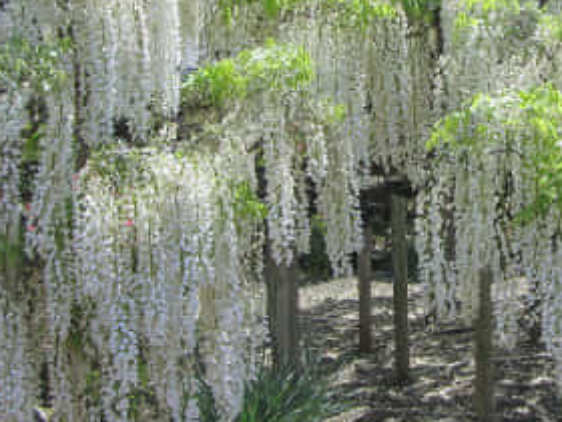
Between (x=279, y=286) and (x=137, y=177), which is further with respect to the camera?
(x=279, y=286)

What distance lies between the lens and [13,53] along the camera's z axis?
4520 millimetres

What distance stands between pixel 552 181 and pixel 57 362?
8.99ft

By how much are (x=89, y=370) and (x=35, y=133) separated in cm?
129

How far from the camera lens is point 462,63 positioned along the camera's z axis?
585cm

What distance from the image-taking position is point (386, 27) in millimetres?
6216

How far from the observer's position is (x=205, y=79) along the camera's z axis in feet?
17.4

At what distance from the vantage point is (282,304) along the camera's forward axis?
24.9 feet

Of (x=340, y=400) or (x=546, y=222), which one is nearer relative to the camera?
(x=546, y=222)

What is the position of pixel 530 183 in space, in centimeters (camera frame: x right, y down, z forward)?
(149, -16, 525)

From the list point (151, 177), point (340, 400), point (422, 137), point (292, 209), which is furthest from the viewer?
point (340, 400)

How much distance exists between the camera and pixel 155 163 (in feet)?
15.2

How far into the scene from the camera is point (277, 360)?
764cm

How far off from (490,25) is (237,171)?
80.5 inches

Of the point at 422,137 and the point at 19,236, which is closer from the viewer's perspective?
the point at 19,236

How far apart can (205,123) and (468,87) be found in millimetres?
1746

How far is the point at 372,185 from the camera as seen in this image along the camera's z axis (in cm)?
729

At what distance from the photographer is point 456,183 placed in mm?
5493

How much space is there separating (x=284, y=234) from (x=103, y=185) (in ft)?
4.26

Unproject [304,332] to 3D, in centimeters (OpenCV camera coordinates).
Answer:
(28, 138, 1059)

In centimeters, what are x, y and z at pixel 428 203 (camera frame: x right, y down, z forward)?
(96, -4, 582)

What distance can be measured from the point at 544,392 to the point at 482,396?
132 centimetres

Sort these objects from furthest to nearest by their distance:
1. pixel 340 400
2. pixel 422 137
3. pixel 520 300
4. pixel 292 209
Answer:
pixel 520 300, pixel 340 400, pixel 422 137, pixel 292 209
